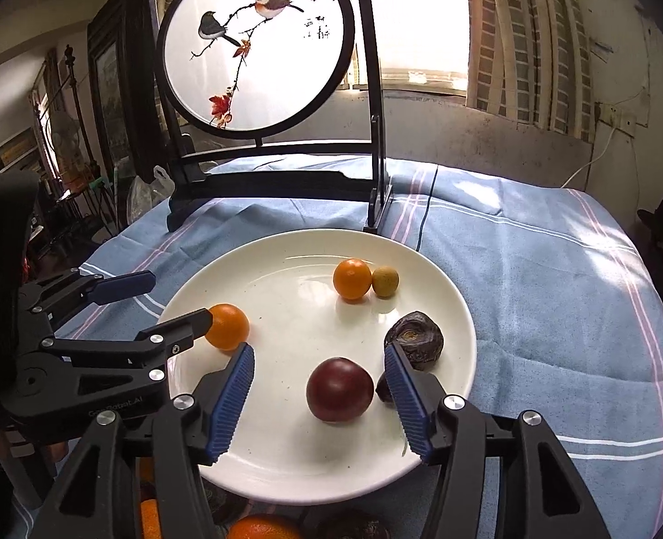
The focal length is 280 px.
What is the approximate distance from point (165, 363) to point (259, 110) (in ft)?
1.122

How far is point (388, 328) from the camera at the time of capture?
22.3 cm

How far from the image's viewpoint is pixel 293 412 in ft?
0.567

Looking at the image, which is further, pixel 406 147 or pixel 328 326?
pixel 406 147

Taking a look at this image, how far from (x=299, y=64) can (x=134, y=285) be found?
0.308 m

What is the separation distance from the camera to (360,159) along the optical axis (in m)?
0.541

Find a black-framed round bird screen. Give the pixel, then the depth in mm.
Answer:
(255,48), 271 mm

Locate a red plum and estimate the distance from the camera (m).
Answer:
(339,389), 0.149 m

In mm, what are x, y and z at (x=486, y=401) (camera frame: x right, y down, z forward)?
(113, 94, 164)

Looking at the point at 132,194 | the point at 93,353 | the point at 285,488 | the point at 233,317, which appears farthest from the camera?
the point at 132,194

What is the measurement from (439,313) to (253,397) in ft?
0.515

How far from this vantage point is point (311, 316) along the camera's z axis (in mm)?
242

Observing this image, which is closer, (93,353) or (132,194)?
(93,353)

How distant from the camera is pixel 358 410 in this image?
0.480 ft

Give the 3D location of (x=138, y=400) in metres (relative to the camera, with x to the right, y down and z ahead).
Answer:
(-0.077, 0.052, 0.084)

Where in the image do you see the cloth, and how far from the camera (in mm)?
(547,295), 234 mm

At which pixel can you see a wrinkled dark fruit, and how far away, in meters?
[416,339], 0.185 meters

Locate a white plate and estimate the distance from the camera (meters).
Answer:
(292, 459), 0.144 meters

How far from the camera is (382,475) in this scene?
114mm

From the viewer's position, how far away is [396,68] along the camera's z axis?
0.788 meters

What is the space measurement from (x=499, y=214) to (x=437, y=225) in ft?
0.380

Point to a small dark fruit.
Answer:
[383, 390]

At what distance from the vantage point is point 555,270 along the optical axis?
25.9 cm
